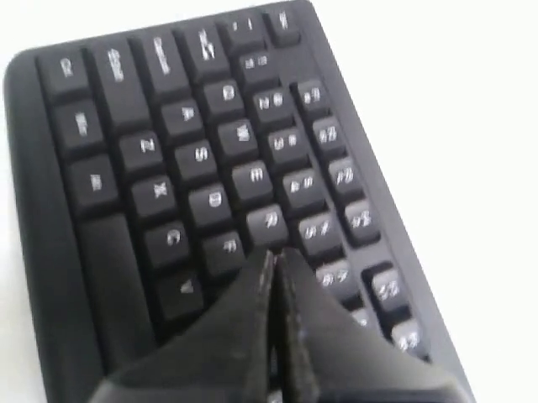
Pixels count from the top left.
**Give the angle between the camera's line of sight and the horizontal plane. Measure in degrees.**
72

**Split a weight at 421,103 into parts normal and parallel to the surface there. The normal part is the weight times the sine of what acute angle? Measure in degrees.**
90

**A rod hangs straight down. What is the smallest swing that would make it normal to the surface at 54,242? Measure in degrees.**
9

